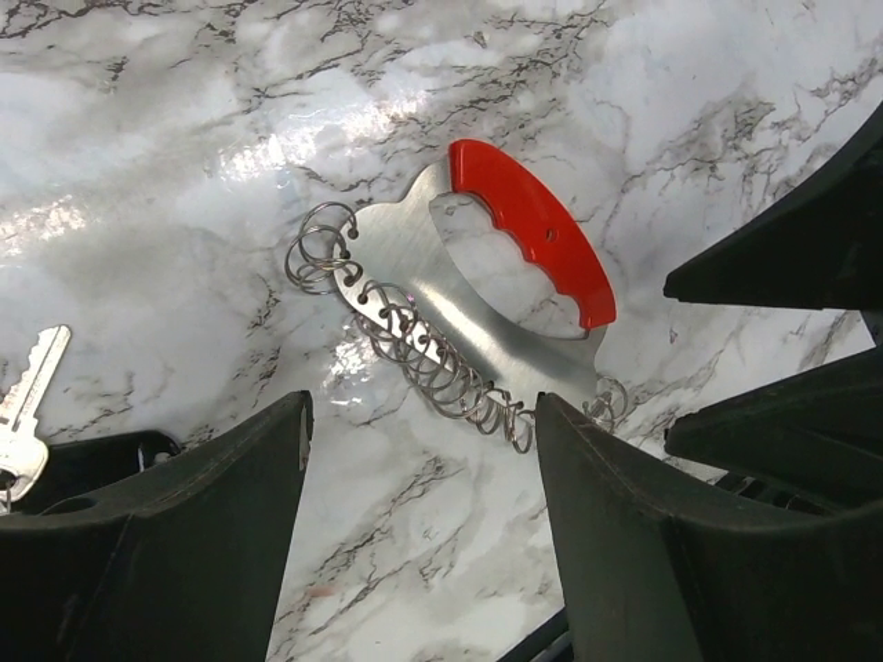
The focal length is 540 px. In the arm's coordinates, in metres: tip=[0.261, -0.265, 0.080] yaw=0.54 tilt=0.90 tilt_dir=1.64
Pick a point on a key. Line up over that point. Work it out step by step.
Key: pixel (22, 451)
Where the gripper would land: (342, 370)
Error right in the picture ≈ -0.100 m
Error up in the picture ≈ -0.015 m
Picture right, in the arm's axes = (cos(yaw), sin(yaw)) = (cos(0.54), sin(0.54)) = (0.858, 0.514)
Picture up, in the arm's axes = (-sin(yaw), cos(yaw)) = (-0.514, 0.858)
Move = error right × picture right + error up × picture up = -0.100 × (0.858, 0.514) + (-0.015) × (-0.514, 0.858) = (-0.078, -0.064) m
Target = tip + move = (0.261, -0.265) + (-0.078, -0.064) = (0.183, -0.329) m
Length of the move = √((-0.078)² + (-0.064)²) = 0.101 m
Lined up before moving (within 0.02 m)? 0.101 ≥ 0.02, so no
